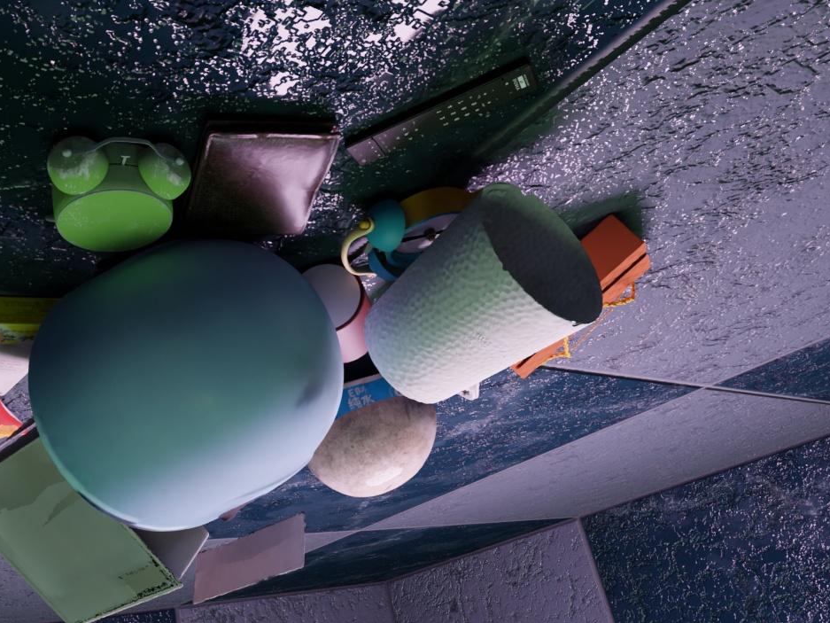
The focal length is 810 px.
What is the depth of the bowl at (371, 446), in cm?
102.5
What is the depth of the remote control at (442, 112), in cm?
58.3
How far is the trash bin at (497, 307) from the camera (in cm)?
67.5
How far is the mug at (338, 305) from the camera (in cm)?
78.3
